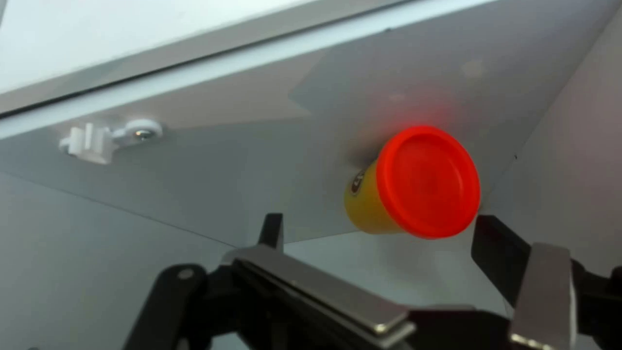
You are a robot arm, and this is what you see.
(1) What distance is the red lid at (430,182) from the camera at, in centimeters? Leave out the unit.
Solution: 16.6
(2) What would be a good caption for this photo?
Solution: A robot gripper approaches a small red-lidded tub inside a pale enclosure.
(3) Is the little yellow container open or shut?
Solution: It is shut, with its lid on.
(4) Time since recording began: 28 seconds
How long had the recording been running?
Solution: 28 seconds
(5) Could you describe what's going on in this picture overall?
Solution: A dark gripper with two jaws reaches toward a small yellow tub with a bright red lid. The tub sits in what looks like a pale, box-like space with plain flat panels. A small white fitting is fixed to one of the panels.
